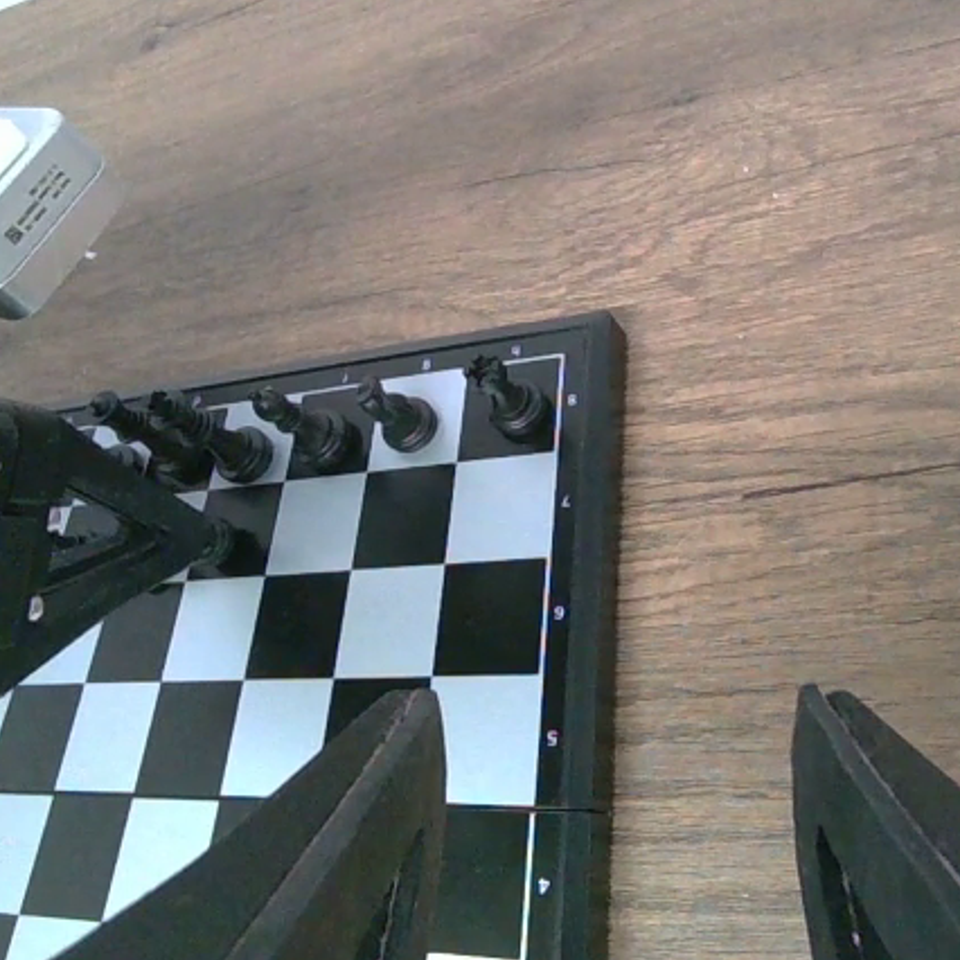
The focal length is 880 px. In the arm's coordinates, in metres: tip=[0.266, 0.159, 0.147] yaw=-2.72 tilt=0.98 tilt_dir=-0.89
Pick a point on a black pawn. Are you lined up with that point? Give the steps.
Black pawn: at (409, 420)
Going straight down, the gripper lands at: (815, 831)
Gap right in the picture ≈ -0.103 m
Gap up in the picture ≈ 0.112 m
Picture right, in the arm's axes = (cos(yaw), sin(yaw)) = (cos(-2.72), sin(-2.72)) = (-0.912, -0.409)
Picture up, in the arm's axes = (-sin(yaw), cos(yaw)) = (0.409, -0.912)
Move = gap right · picture right + gap up · picture up = -0.103 · (-0.912, -0.409) + 0.112 · (0.409, -0.912) = (0.140, -0.060) m
Goal = tip + move = (0.266, 0.159) + (0.140, -0.060) = (0.406, 0.099) m
Distance to move = √(0.140² + (-0.060)²) = 0.152 m
Lined up (within 0.02 m)? 0.152 ≥ 0.02, so no
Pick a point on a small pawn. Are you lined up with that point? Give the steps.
Small pawn: at (519, 402)
Going straight down, the gripper lands at: (815, 831)
Gap right in the picture ≈ -0.068 m
Gap up in the picture ≈ 0.113 m
Picture right, in the arm's axes = (cos(yaw), sin(yaw)) = (cos(-2.72), sin(-2.72)) = (-0.912, -0.409)
Picture up, in the arm's axes = (-sin(yaw), cos(yaw)) = (0.409, -0.912)
Move = gap right · picture right + gap up · picture up = -0.068 · (-0.912, -0.409) + 0.113 · (0.409, -0.912) = (0.108, -0.075) m
Goal = tip + move = (0.266, 0.159) + (0.108, -0.075) = (0.374, 0.084) m
Distance to move = √(0.108² + (-0.075)²) = 0.131 m
Lined up (within 0.02 m)? 0.131 ≥ 0.02, so no
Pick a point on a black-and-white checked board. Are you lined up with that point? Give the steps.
Black-and-white checked board: at (442, 566)
Going straight down, the gripper lands at: (815, 831)
Gap right in the picture ≈ -0.095 m
Gap up in the picture ≈ 0.070 m
Picture right, in the arm's axes = (cos(yaw), sin(yaw)) = (cos(-2.72), sin(-2.72)) = (-0.912, -0.409)
Picture up, in the arm's axes = (-sin(yaw), cos(yaw)) = (0.409, -0.912)
Move = gap right · picture right + gap up · picture up = -0.095 · (-0.912, -0.409) + 0.070 · (0.409, -0.912) = (0.115, -0.025) m
Goal = tip + move = (0.266, 0.159) + (0.115, -0.025) = (0.381, 0.134) m
Distance to move = √(0.115² + (-0.025)²) = 0.118 m
Lined up (within 0.02 m)? 0.118 ≥ 0.02, so no
